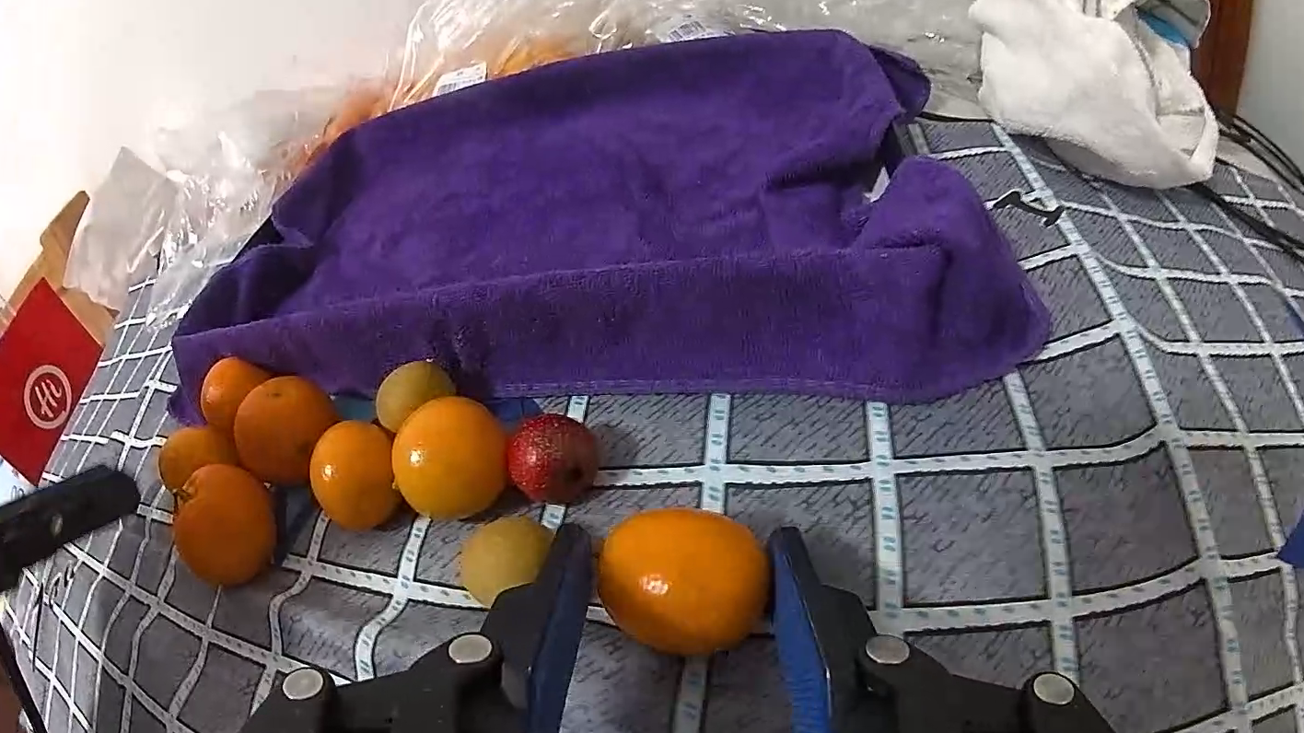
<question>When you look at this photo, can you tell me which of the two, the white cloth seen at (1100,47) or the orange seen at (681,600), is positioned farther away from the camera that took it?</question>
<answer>The white cloth.</answer>
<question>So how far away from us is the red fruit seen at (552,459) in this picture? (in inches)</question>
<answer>About 5.5 in.</answer>
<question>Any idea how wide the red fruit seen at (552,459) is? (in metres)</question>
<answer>About 0.024 m.</answer>
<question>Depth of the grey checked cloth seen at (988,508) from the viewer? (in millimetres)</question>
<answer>About 120 mm.</answer>
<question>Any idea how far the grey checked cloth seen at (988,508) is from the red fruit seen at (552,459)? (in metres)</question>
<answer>About 0.108 m.</answer>
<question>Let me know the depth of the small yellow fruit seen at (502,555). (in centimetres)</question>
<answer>About 12.4 cm.</answer>
